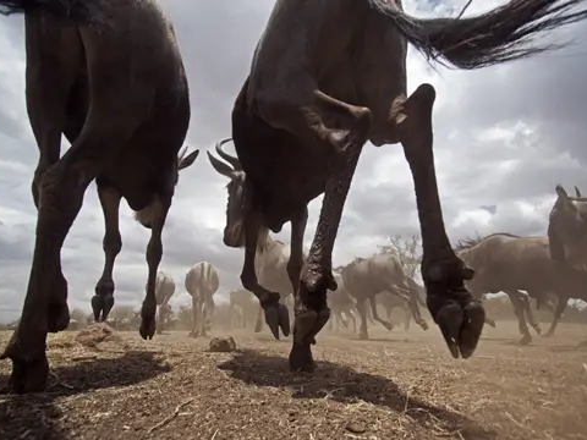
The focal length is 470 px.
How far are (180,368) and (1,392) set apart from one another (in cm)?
93

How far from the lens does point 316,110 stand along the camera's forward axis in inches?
101

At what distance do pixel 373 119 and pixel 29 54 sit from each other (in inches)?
82.6

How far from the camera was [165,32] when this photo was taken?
11.0 feet

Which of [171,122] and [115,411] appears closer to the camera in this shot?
[115,411]

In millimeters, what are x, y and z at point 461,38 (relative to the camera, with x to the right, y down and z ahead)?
(787, -849, 2153)

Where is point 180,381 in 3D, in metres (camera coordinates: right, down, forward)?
(-0.59, 0.85, 2.49)

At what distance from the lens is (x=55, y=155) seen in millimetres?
3010

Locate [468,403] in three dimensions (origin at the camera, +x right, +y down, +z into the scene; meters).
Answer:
(0.76, 0.80, 2.00)

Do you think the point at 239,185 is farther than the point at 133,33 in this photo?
Yes

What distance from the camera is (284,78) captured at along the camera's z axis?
8.75ft

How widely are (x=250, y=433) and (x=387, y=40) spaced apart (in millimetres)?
2178

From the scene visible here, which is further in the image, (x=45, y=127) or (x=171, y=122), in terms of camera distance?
(x=171, y=122)

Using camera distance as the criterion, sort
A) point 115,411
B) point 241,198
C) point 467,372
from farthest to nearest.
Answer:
point 241,198 > point 467,372 > point 115,411

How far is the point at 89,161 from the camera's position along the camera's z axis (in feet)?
8.92

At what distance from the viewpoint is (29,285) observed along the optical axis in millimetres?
2384

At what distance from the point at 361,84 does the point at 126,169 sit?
83.1 inches

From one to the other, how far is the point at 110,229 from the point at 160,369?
220cm

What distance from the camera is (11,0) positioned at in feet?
6.91

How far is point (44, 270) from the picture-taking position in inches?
95.3

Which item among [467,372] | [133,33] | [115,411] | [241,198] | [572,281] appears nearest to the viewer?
[115,411]

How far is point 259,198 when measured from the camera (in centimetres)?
439

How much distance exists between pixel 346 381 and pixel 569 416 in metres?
1.16
